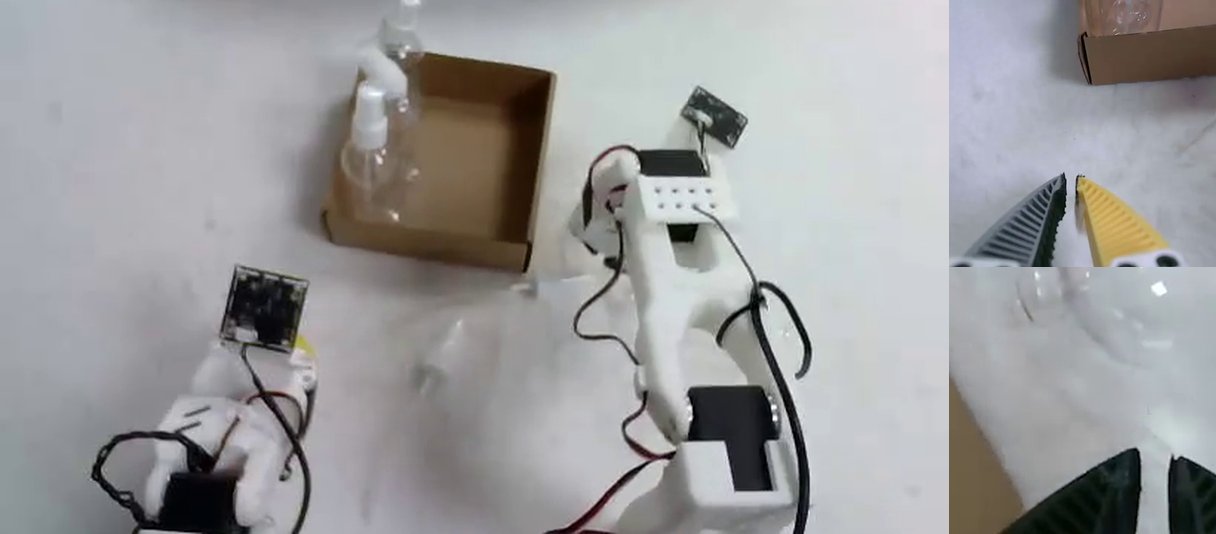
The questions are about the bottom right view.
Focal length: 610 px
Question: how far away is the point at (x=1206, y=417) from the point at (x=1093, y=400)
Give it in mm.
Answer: Roughly 30 millimeters.

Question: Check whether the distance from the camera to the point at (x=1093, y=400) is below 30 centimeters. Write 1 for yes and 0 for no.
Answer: 1

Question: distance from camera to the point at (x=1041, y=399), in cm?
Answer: Roughly 16.5 centimeters.

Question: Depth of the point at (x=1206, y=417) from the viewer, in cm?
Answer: Roughly 15.4 centimeters.

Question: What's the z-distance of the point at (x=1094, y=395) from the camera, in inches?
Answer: Roughly 6.3 inches.

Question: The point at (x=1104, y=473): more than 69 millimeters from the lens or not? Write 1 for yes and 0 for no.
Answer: 1

